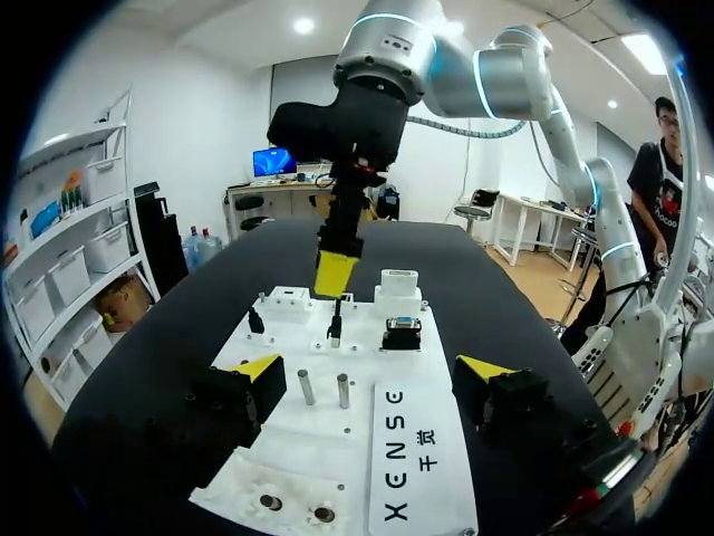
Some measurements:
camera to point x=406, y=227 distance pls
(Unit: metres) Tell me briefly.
In camera coordinates, point x=406, y=227 has a depth of 0.73m.
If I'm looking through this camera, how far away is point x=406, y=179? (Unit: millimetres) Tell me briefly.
In this image, the depth of point x=406, y=179 is roughly 2626mm.
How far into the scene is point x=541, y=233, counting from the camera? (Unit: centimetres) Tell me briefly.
From the viewpoint of this photo, point x=541, y=233 is 268cm away.
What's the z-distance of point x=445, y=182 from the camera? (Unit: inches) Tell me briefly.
Point x=445, y=182 is at a depth of 101in.
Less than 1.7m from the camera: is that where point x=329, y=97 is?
No.
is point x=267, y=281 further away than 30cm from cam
Yes.
